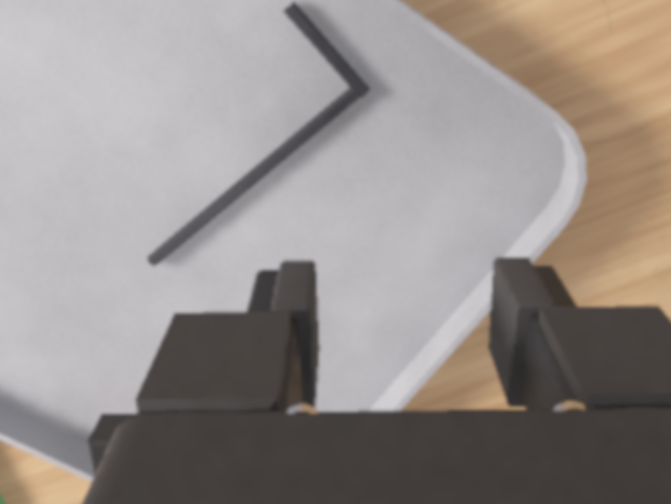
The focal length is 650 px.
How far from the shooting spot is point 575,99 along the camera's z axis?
0.170 m

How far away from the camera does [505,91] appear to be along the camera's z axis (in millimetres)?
166

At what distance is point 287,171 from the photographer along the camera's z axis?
0.581ft

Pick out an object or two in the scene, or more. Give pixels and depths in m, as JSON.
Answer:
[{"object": "hex key", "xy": [285, 147], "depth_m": 0.170}, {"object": "tray", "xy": [103, 114], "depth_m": 0.169}]

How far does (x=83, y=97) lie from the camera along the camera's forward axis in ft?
0.548

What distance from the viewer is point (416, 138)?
17.2 cm

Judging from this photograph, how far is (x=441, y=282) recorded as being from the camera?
0.194 metres

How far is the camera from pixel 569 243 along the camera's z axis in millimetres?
191

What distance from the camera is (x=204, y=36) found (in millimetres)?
159

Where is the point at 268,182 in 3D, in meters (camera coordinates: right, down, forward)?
(-0.018, -0.020, 0.179)
